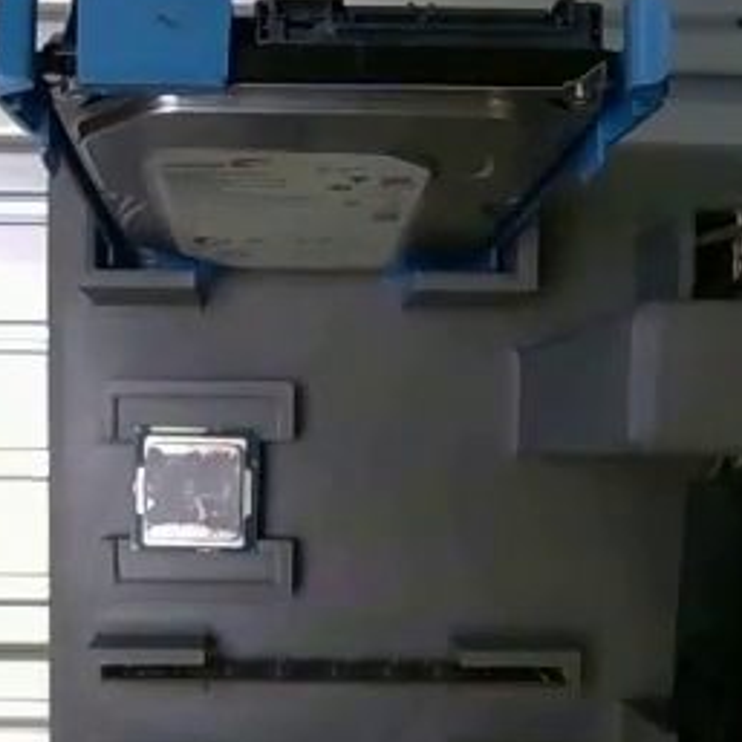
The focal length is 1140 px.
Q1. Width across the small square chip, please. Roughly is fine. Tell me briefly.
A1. Somewhere near 4 centimeters.

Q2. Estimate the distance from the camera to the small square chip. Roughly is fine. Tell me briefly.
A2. The camera is 34 centimeters from the small square chip.

